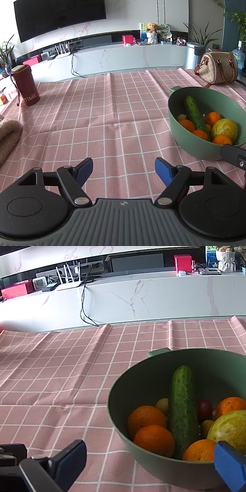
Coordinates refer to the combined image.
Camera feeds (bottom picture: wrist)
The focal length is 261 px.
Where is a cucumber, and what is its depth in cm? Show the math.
Location: (183, 409)
Endpoints: (168, 414), (196, 410)
Size in the image = √((196 - 168)² + (414 - 410)²) = 28 px
True size ≈ 3.3 cm
Depth = focal length · true size / size in the image = 261 · 3.3 / 28 = 30.8 cm
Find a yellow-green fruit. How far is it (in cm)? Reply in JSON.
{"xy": [237, 430], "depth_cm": 24.4}
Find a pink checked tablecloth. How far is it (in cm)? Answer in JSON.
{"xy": [51, 385], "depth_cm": 46.1}
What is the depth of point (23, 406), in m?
0.407
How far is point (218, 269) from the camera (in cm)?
171.0
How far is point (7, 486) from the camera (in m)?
0.071
